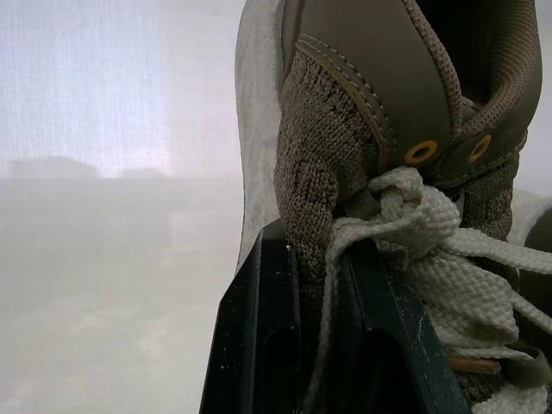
Operator: Quick one: depth of the spot at pixel (300,198)?
Robot: 2.9 inches
Operator: what depth is the spot at pixel (89,65) at
Robot: 15.0 inches
Operator: The spot at pixel (442,153) — depth?
Robot: 3.1 inches
Operator: The spot at pixel (146,79) is how far from the camera?
Robot: 15.7 inches
Operator: Is the spot at pixel (132,136) at less than 20 inches from the camera?
Robot: Yes
Operator: What's the straight distance from the spot at pixel (300,198) over to the spot at pixel (132,136)?
Robot: 15.0 inches
Operator: Give an estimate of the distance between the spot at pixel (464,105) and the spot at pixel (89,65).
Robot: 16.6 inches
Operator: Camera-to-spot at pixel (365,45) range?
Robot: 2.7 inches
